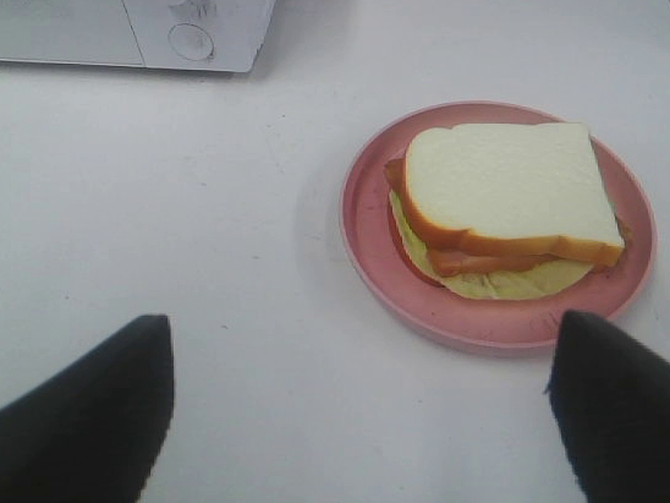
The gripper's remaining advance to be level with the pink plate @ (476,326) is 9.0 in.
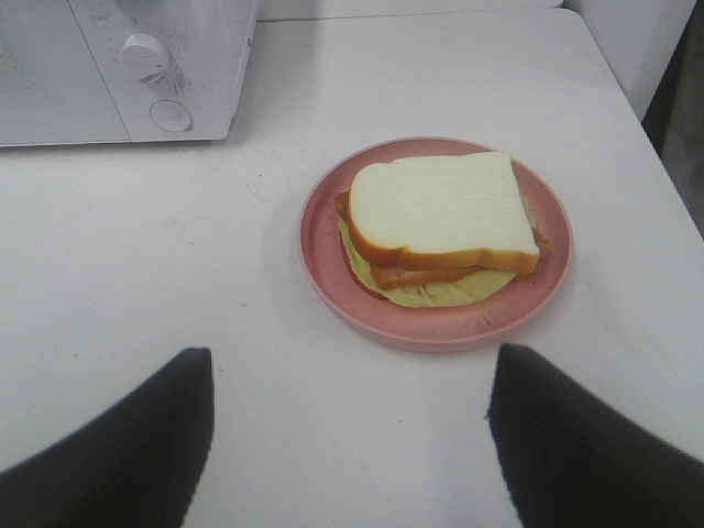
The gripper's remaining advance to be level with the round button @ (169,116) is 16.3 in.
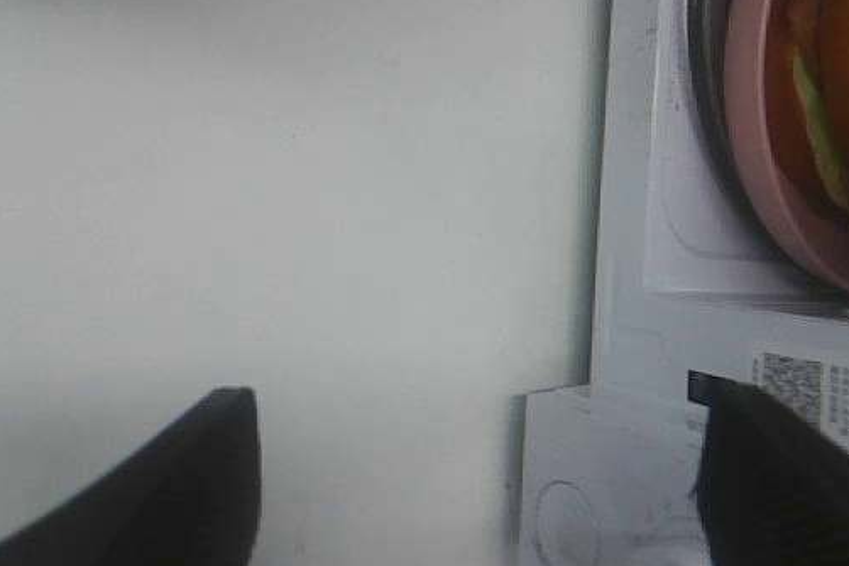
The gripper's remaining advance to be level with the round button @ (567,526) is 6.3 in.
